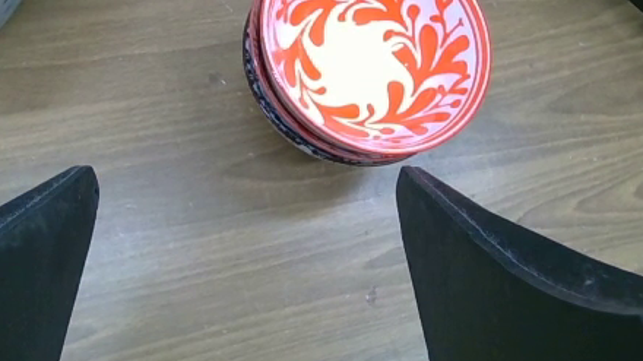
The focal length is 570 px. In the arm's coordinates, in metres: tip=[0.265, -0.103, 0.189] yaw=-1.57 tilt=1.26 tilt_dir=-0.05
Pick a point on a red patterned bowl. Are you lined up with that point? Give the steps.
Red patterned bowl: pixel (374, 43)
Where the gripper would land if lowered vertically: (206, 261)
Offset right in the image ≈ 0.084 m
Offset up in the image ≈ 0.112 m
Image right, in the arm's axes = (cos(yaw), sin(yaw)) = (cos(-1.57), sin(-1.57)) = (0.001, -1.000)
Image up, in the arm's axes = (-sin(yaw), cos(yaw)) = (1.000, 0.001)
Move = offset right × image right + offset up × image up = 0.084 × (0.001, -1.000) + 0.112 × (1.000, 0.001) = (0.112, -0.084) m
Target = tip + move = (0.265, -0.103) + (0.112, -0.084) = (0.377, -0.187) m
Length of the move = √(0.112² + (-0.084)²) = 0.140 m
Lined up (within 0.02 m)? 0.140 ≥ 0.02, so no
